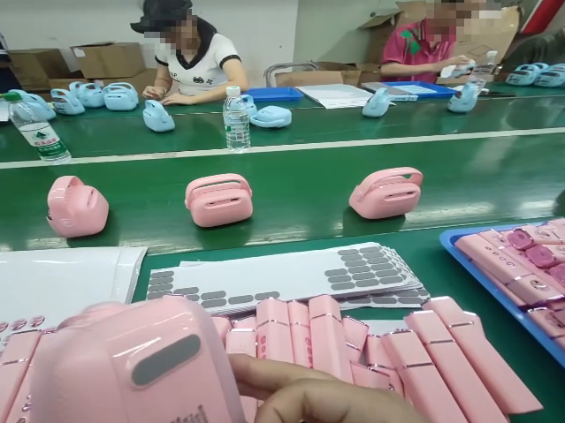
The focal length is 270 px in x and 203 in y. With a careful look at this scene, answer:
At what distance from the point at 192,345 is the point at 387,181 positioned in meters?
0.436

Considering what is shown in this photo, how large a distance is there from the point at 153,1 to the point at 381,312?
1377 millimetres

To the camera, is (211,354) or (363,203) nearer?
(211,354)

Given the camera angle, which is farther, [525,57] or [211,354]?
[525,57]

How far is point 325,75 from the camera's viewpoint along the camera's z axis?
1.779 meters

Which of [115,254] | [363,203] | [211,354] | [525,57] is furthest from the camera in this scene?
[525,57]

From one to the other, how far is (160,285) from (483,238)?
0.458 meters

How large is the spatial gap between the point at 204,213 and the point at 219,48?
1.097 meters

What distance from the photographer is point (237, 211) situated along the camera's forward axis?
467 mm

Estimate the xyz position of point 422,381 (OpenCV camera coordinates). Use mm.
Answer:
(125, 202, 289)

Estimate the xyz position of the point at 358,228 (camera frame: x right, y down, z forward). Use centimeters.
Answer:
(14.3, 4.0, 55.3)

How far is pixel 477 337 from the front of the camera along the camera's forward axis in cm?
32.6

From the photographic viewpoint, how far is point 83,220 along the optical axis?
0.418 m

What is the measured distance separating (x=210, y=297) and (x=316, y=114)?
2.866ft

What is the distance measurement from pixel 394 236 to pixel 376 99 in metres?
0.719

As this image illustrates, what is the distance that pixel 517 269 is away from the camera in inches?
15.59

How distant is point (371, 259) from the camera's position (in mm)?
423

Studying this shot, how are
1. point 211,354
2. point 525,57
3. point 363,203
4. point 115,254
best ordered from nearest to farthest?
point 211,354, point 115,254, point 363,203, point 525,57

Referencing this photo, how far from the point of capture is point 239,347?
0.290 m

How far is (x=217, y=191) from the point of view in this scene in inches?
17.75

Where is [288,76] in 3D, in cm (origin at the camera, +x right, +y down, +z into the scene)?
(4.6, -130.3, 188.3)

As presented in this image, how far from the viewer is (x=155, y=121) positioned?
798 millimetres
